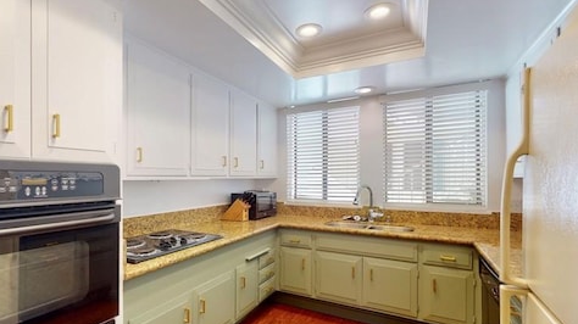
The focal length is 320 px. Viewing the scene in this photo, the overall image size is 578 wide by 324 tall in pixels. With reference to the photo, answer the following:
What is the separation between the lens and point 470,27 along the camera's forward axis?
1979mm

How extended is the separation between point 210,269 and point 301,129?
7.12 feet

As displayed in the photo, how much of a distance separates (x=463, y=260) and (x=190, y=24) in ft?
8.29

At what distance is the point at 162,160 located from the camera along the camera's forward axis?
209 cm

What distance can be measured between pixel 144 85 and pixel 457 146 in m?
2.79

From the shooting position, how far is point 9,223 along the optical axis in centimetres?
91

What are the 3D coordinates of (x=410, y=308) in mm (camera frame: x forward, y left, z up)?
(2669, -978, -1214)

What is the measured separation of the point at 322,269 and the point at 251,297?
0.72 metres

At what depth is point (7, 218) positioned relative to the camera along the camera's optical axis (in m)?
0.91

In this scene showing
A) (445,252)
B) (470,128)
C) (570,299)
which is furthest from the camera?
(470,128)

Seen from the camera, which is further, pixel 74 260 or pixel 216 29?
pixel 216 29

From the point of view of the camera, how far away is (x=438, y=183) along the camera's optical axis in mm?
3207

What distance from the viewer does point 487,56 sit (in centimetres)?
247

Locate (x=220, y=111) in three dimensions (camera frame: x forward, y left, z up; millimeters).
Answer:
(2769, 624, 444)

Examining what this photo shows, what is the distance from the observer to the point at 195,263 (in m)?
1.99

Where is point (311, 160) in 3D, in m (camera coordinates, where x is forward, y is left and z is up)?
(3.77, -0.24, 0.01)

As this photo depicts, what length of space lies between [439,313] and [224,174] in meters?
2.08

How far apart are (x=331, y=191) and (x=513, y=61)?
192cm

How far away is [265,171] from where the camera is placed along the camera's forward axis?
11.7 ft

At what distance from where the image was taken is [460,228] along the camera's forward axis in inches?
119

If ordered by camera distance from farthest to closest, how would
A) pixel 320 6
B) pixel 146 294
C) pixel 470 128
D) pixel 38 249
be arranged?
1. pixel 470 128
2. pixel 320 6
3. pixel 146 294
4. pixel 38 249

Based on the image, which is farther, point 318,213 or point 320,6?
point 318,213

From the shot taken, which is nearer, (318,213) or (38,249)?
(38,249)
